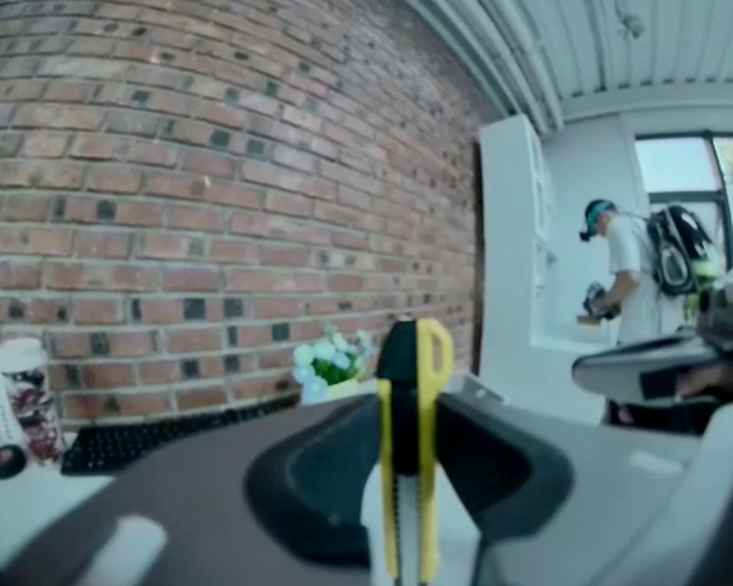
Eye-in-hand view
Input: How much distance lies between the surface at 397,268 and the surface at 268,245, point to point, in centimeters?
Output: My estimate is 39.9 cm.
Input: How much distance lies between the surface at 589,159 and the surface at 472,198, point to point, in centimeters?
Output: My estimate is 163.8 cm.
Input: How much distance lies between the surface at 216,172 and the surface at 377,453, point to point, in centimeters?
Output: My estimate is 53.8 cm.
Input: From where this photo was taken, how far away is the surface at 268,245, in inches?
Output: Estimated at 19.2 in.
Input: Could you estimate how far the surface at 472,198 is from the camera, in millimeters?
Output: Roughly 1044 mm.
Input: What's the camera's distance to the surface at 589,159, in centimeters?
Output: The camera is 131.0 cm from the surface at 589,159.
